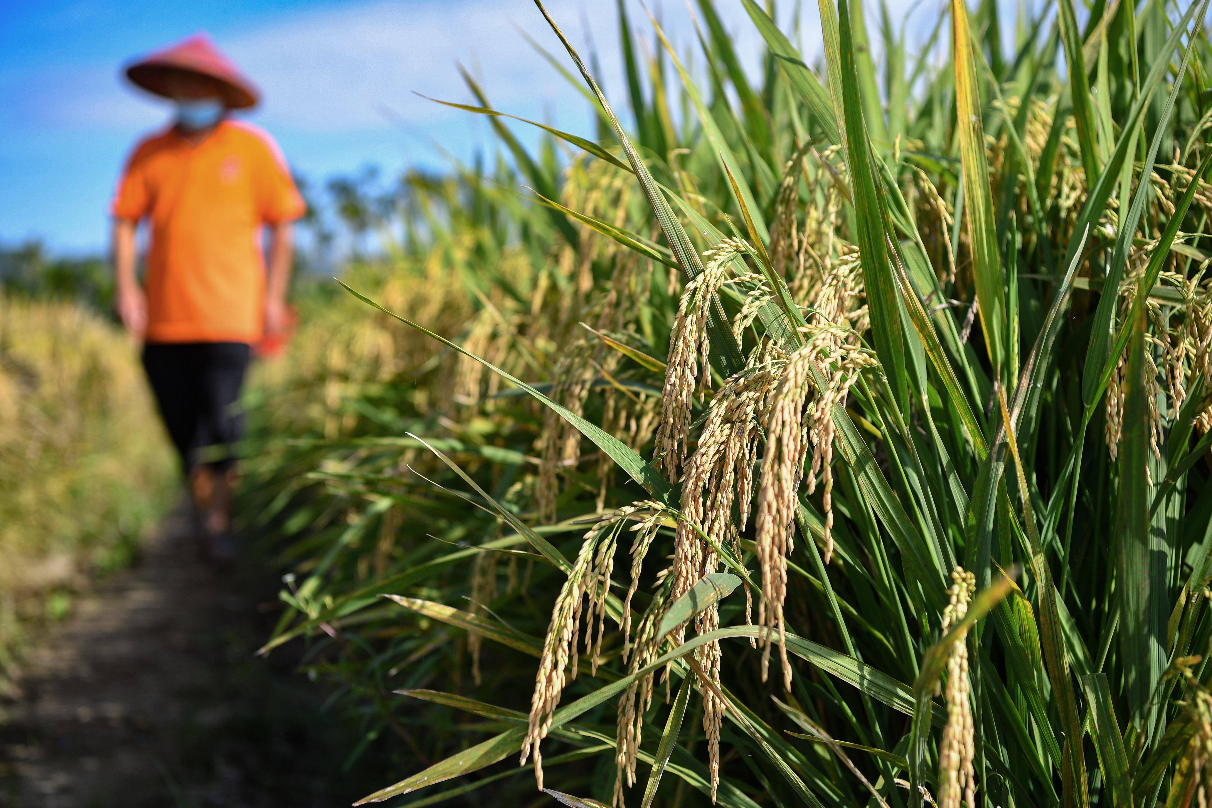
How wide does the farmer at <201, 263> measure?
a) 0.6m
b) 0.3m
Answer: a
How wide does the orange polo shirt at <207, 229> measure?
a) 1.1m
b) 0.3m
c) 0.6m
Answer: c
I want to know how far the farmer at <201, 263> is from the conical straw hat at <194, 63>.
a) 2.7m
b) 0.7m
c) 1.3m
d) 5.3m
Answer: b
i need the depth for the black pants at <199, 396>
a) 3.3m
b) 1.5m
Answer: a
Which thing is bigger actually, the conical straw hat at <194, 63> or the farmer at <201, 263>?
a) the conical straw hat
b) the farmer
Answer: b
